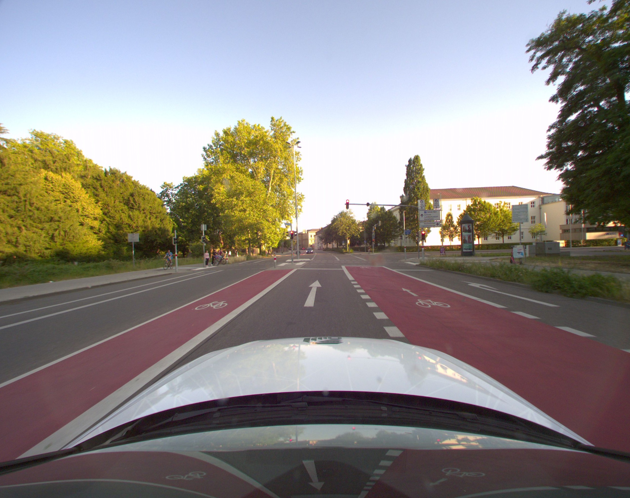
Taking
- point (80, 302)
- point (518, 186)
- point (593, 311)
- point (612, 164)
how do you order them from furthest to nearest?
1. point (518, 186)
2. point (612, 164)
3. point (80, 302)
4. point (593, 311)

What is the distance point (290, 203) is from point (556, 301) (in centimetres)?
4625

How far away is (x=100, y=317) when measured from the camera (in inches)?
233

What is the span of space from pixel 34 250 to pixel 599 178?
1882 inches

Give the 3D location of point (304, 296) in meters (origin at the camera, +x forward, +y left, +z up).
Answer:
(7.40, 0.46, -1.51)

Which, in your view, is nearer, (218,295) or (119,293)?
(218,295)

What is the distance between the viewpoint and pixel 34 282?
13517 millimetres

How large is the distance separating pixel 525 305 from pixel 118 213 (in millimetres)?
51152

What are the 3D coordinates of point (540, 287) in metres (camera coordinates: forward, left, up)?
(8.16, -7.66, -1.37)

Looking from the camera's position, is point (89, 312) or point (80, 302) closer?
point (89, 312)

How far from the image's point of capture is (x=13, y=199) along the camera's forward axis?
26.7 meters

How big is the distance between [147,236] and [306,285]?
42.3 m

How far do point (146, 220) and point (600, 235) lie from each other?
85.2m

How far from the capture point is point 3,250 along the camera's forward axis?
2427 cm

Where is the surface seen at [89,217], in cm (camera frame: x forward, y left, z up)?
(3482, 3404, 431)

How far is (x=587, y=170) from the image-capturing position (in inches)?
531

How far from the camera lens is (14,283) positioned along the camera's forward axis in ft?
41.9

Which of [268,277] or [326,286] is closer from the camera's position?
[326,286]

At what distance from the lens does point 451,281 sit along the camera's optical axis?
34.4 ft

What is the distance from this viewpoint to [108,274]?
18.2 m

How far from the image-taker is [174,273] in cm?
1831

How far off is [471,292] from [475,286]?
159cm

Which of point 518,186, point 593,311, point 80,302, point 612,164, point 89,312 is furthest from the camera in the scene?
point 518,186
